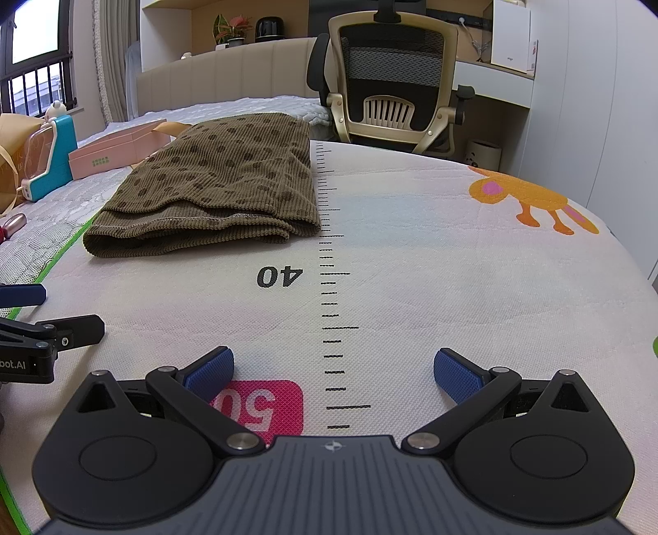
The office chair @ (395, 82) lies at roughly 95.3 centimetres from the camera.
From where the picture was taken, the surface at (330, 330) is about 16.7 centimetres away.
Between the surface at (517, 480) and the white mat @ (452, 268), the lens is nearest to the surface at (517, 480).
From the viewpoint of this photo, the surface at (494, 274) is 20.3 centimetres away.
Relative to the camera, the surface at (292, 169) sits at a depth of 27.9 centimetres.
